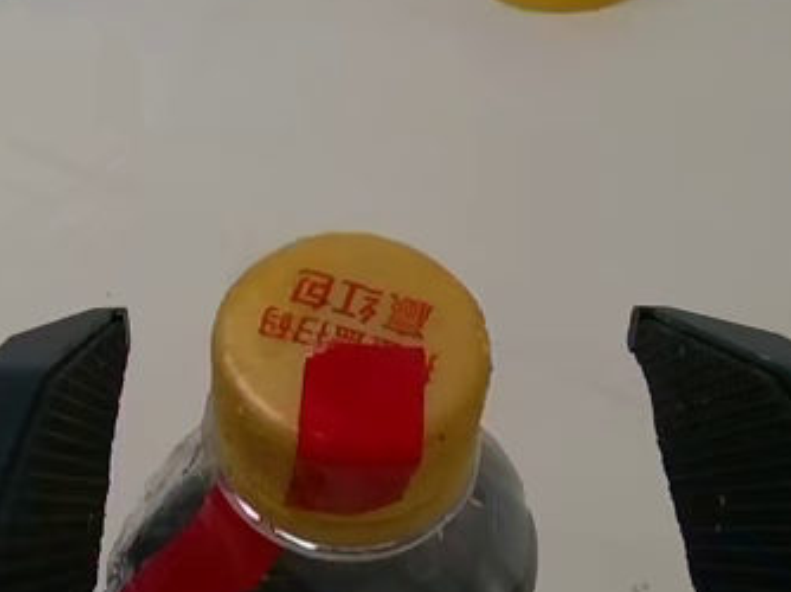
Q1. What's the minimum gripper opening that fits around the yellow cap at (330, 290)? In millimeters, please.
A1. It measures about 29 millimeters.

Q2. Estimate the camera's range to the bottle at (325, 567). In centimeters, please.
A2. Approximately 10.6 centimeters.

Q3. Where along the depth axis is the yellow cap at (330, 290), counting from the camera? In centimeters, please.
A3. It's roughly 10.4 centimeters from the lens.

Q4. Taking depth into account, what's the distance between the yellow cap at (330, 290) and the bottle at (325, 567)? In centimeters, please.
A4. ~3.2 centimeters

